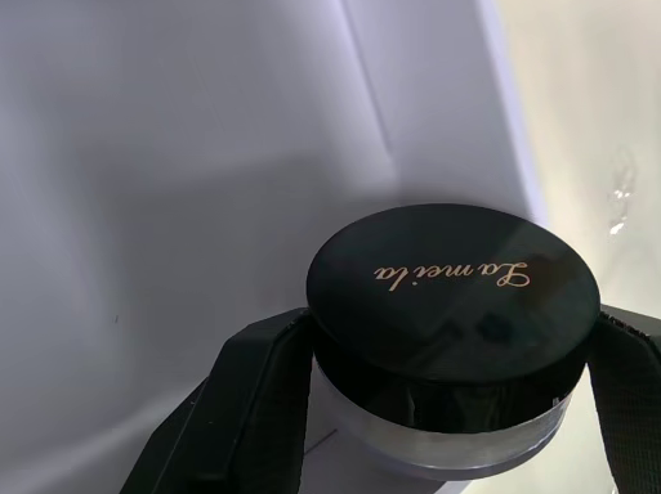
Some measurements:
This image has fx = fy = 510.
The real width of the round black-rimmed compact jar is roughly 4.6 cm.
